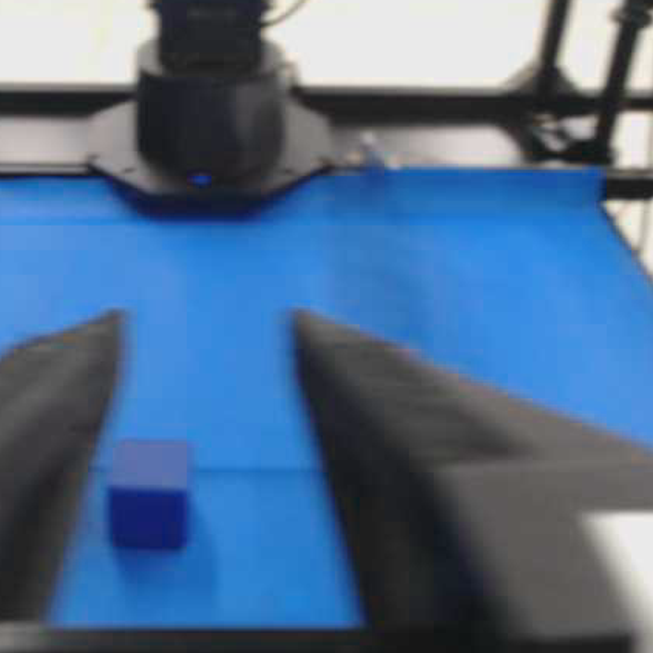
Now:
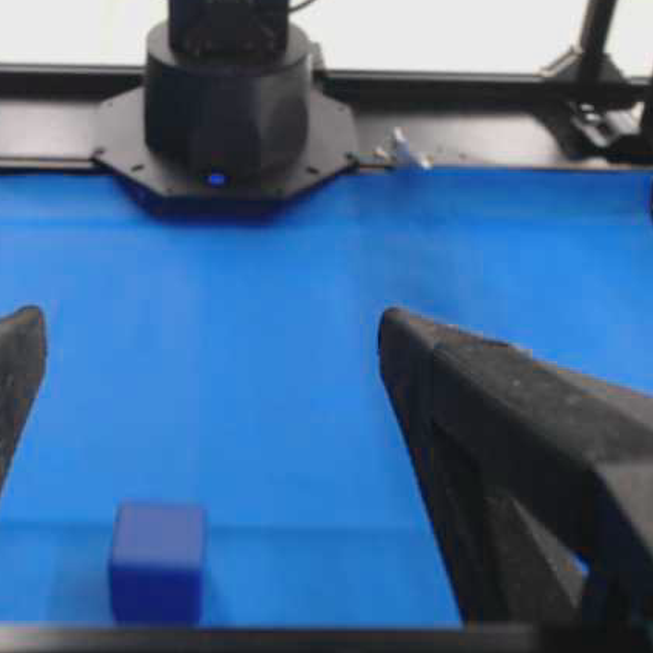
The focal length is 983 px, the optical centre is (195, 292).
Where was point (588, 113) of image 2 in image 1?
[545, 121]
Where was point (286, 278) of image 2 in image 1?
[265, 265]
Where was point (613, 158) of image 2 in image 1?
[568, 160]
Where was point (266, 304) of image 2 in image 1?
[247, 288]
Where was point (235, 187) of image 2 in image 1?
[218, 186]
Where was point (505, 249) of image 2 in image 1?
[466, 239]
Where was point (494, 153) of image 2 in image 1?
[458, 157]
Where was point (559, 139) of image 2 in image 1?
[521, 145]
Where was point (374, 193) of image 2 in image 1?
[346, 191]
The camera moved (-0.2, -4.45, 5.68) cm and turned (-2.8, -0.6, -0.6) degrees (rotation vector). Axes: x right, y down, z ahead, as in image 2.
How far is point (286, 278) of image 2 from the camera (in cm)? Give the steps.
In image 1: (265, 265)
Lens distortion: small
With the camera's turn undone = (265, 265) rotated by (2.8, 0.6, 0.6) degrees = (276, 218)
Disparity in y = 218 - 278 = -60 px
Pixels from centre = 218 - 292 = -74 px
Depth = (focal length * move down - pixels from centre * move ahead) / disparity = (983 * (-4.45) - (-74) * 5.68) / (-60) = (-4374.35 - (-420.32)) / (-60) = -3954.03 / (-60) = 65.9 cm
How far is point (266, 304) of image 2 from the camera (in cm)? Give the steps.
In image 1: (247, 288)
Lens distortion: small
With the camera's turn undone = (247, 288) rotated by (2.8, 0.6, 0.6) degrees = (258, 240)
Disparity in y = 240 - 304 = -64 px
Pixels from centre = 240 - 292 = -52 px
Depth = (focal length * move down - pixels from centre * move ahead) / disparity = (983 * (-4.45) - (-52) * 5.68) / (-64) = (-4374.35 - (-295.36)) / (-64) = -4078.99 / (-64) = 63.7 cm
